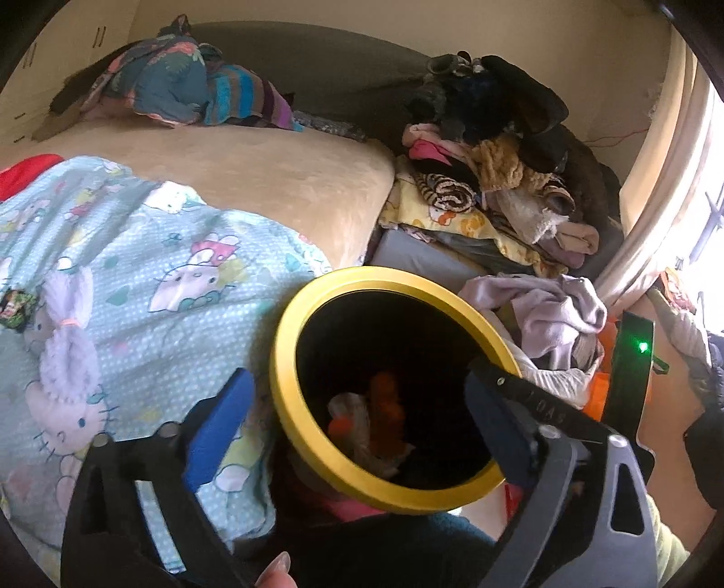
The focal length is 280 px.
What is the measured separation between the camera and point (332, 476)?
0.491 ft

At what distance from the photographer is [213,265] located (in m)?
0.254

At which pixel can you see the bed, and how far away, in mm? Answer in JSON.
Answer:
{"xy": [271, 181], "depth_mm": 506}

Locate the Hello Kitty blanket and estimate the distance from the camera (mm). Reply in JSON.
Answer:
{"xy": [135, 271], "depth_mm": 211}

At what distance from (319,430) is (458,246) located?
90.3 cm

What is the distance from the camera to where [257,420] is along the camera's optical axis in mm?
191

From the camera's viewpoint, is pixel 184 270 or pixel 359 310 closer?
pixel 184 270

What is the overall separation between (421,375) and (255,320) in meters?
0.243

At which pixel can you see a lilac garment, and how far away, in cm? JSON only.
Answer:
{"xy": [542, 307], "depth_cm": 60.1}

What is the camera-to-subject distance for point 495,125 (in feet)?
2.379

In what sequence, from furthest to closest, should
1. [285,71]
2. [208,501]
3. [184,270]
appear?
1. [285,71]
2. [184,270]
3. [208,501]

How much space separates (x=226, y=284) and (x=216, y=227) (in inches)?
3.76

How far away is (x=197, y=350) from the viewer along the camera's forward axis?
188 millimetres

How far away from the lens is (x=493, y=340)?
1.013 ft

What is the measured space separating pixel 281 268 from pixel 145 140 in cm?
74.8

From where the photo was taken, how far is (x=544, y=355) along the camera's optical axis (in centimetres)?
59.7

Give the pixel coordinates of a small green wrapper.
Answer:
(16, 307)

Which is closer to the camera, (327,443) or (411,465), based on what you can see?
(327,443)

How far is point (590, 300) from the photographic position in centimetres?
56.0

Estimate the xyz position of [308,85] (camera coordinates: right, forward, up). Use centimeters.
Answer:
(-27.1, 113.6, 112.5)

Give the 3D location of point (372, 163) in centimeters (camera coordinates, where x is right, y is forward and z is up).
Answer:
(4.2, 85.0, 44.7)
